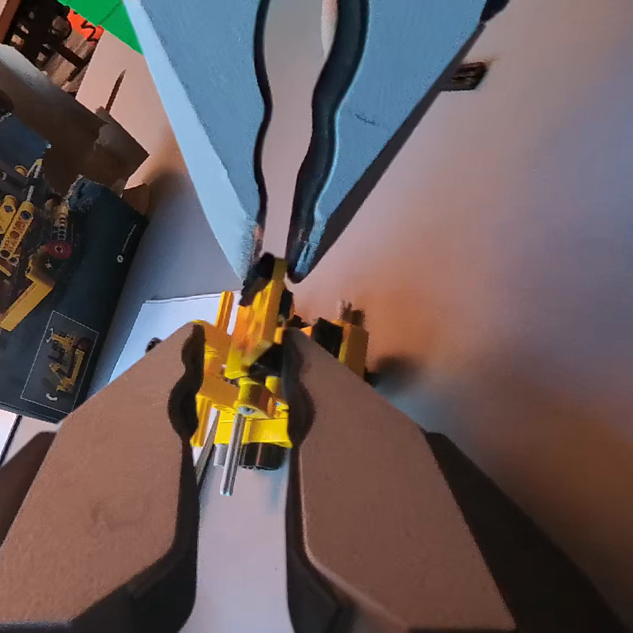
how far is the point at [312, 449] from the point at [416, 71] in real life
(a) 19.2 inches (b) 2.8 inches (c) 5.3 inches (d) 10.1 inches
(b) 2.8 inches
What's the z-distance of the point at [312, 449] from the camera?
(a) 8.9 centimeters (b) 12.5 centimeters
(a) 8.9 centimeters
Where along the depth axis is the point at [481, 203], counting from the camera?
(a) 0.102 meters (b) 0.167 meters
(b) 0.167 meters
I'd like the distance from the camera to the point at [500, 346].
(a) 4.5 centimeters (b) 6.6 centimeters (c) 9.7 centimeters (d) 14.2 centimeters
(d) 14.2 centimeters
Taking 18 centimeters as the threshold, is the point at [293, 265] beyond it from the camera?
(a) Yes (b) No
(b) No
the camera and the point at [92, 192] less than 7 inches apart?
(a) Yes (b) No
(b) No
